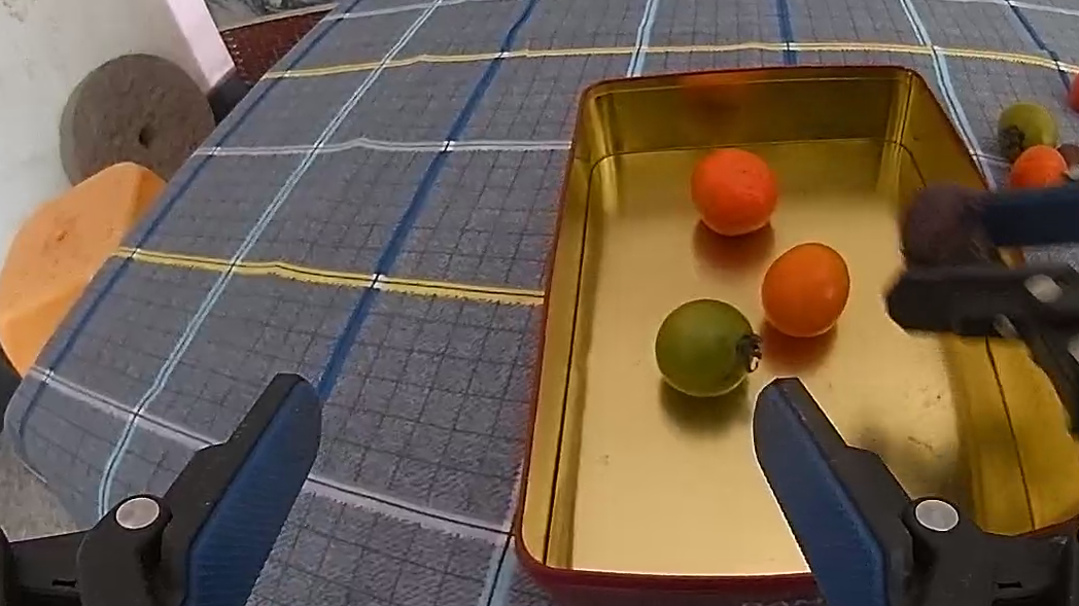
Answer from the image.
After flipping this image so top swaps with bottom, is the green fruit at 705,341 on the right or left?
Right.

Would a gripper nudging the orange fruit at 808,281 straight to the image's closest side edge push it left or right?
Right.

